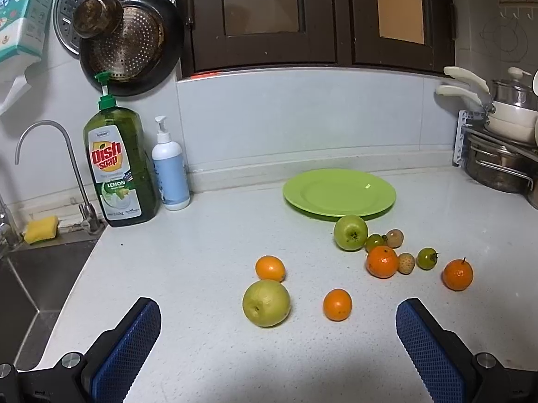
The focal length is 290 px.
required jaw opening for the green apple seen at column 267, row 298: 5 centimeters
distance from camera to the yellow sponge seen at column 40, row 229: 49 centimeters
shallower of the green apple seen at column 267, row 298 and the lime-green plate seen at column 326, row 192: the green apple
